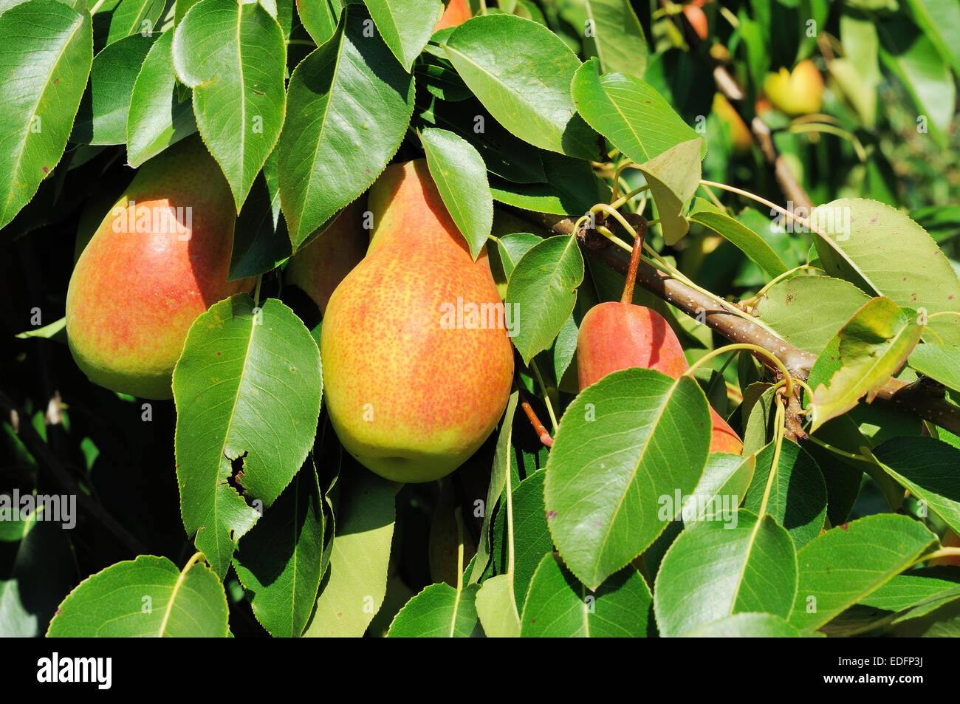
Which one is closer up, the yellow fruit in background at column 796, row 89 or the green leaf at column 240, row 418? the green leaf
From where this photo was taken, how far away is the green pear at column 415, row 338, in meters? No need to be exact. 0.43 m
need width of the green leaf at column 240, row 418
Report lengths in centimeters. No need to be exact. 5 cm
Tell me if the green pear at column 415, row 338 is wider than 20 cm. no
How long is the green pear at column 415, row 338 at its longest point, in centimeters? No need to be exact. 12 cm
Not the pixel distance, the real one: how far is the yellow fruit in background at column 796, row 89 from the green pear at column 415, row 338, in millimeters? 654 mm
